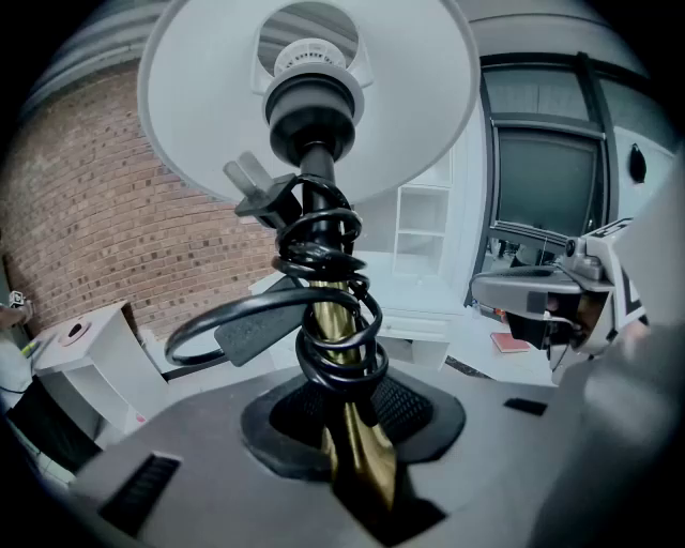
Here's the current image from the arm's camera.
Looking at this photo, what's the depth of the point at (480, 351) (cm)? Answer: 88.5 cm
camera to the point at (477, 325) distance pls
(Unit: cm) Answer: 109.0 cm
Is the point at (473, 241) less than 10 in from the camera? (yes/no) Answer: no
